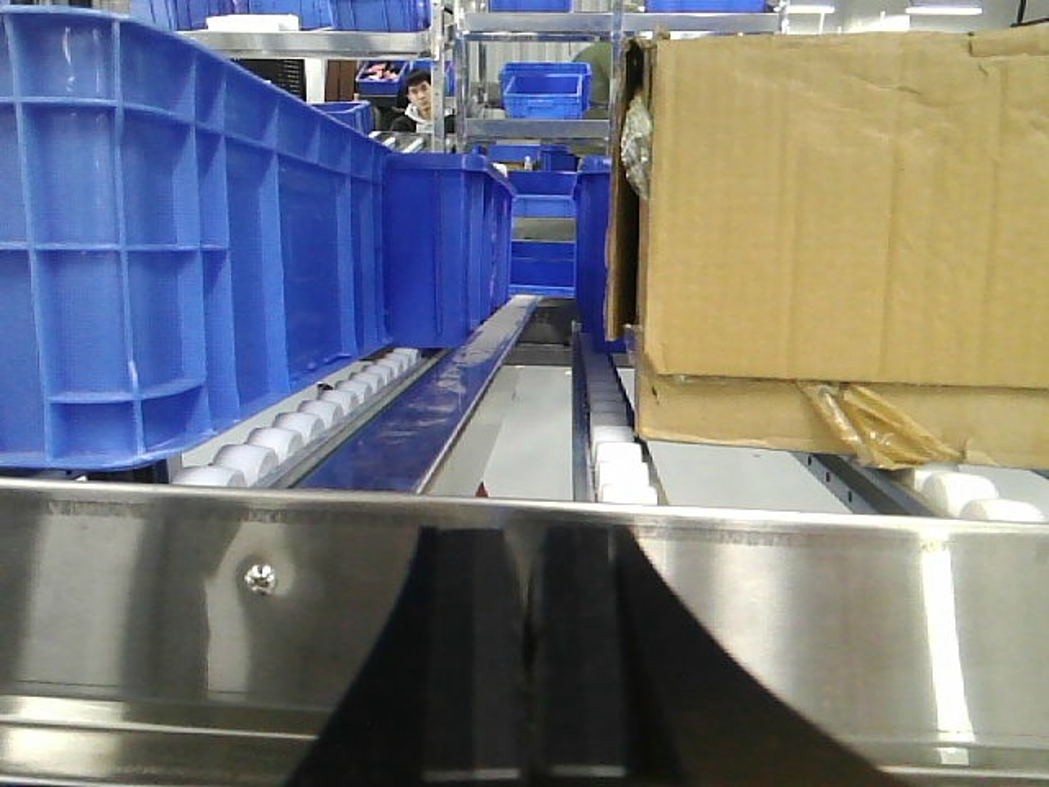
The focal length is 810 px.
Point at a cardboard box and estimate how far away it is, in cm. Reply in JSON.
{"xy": [836, 215], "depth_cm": 37.1}
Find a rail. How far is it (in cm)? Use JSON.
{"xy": [525, 512], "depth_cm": 24.5}
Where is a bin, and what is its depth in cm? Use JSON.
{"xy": [164, 232], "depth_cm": 32.8}
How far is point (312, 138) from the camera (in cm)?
49.6
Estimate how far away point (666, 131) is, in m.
0.372
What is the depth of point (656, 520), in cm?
22.8
